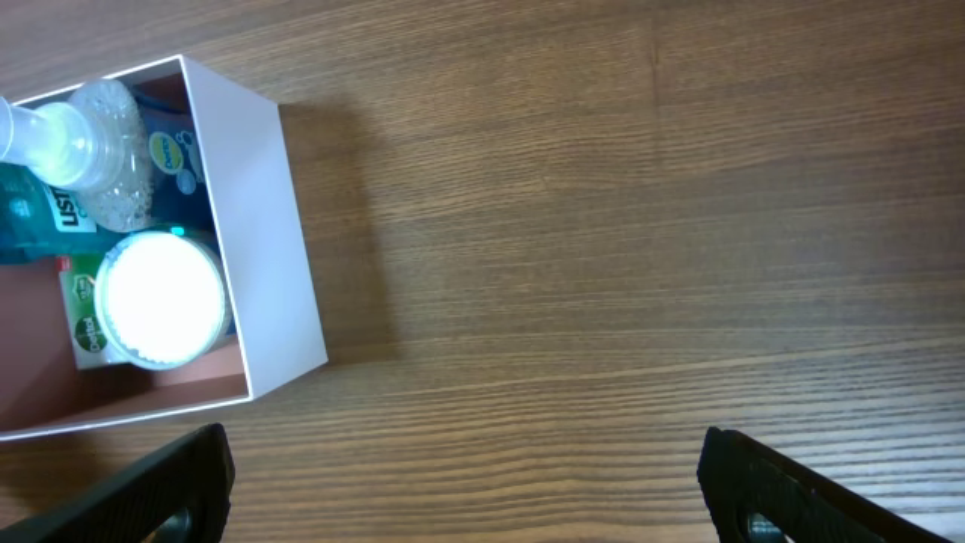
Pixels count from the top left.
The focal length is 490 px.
- In which direction and by how much should the end effector translate sideways to align with the round white-lidded jar in metres?
- 0.185m left, roughly.
- Along the approach direction, how far must the gripper still advance to reach the round white-lidded jar in metres?
- 0.175m.
